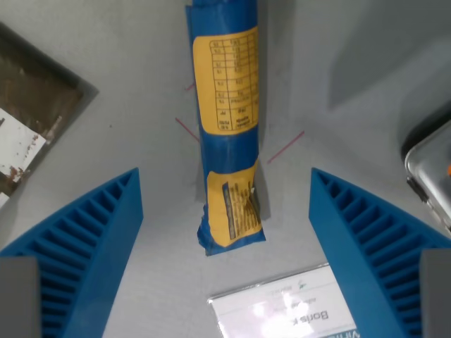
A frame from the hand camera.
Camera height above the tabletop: 24.3 cm.
